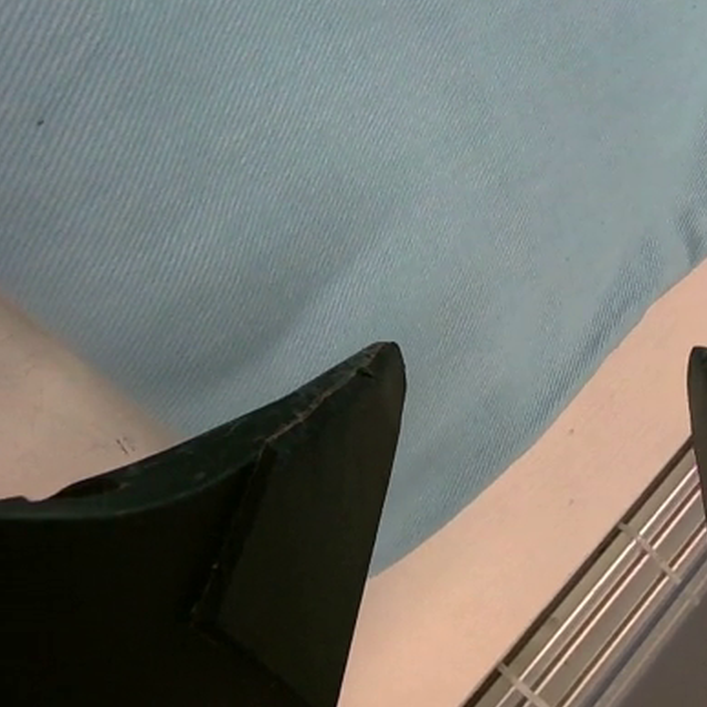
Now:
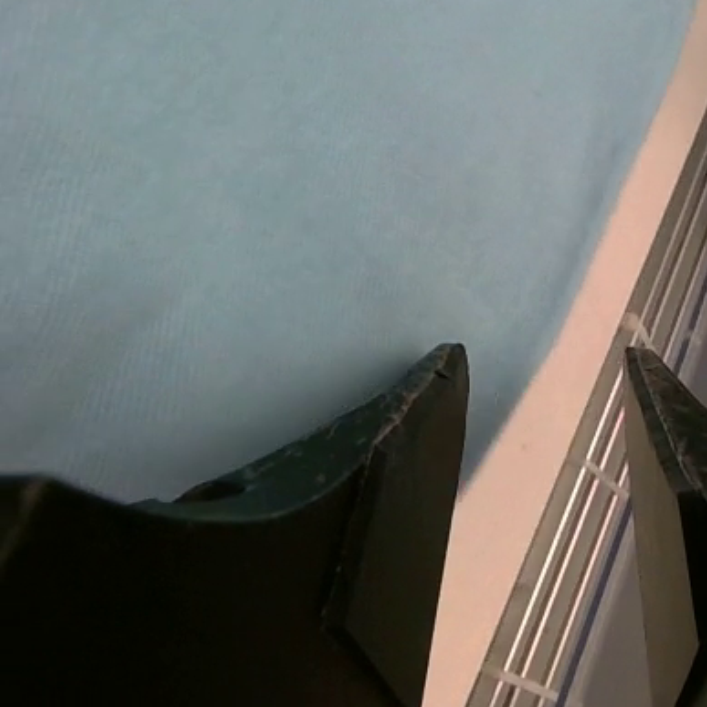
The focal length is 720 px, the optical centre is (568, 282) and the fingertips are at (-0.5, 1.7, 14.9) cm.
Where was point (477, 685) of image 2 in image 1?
[492, 683]
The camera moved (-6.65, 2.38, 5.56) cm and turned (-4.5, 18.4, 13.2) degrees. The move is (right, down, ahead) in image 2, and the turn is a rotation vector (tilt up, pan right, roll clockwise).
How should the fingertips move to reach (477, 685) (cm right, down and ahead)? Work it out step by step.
Match in image 1: (492, 683)
Lens distortion: small
Without the rotation = (492, 683) rotated by (4.5, -18.4, -13.2) degrees = (346, 669)
Disparity in x = 346 - 477 = -131 px
Pixels from centre = 346 - 568 = -222 px
Depth = (focal length × move right - pixels from centre × move ahead) / disparity = (720 × (-6.65) - (-222) × 5.56) / (-131) = (-4788 - (-1234.32)) / (-131) = -3553.68 / (-131) = 27.1 cm
Right of the camera ≈ -3.5 cm
Down from the camera ≈ 15.3 cm
From the fingertips = (right, down, depth) - fingertips = (-3.5, 15.3, 27.1) - (-0.5, 1.7, 14.9) = (-3.0, 13.6, 12.2) cm
Would the fingertips close on that exact spot? no
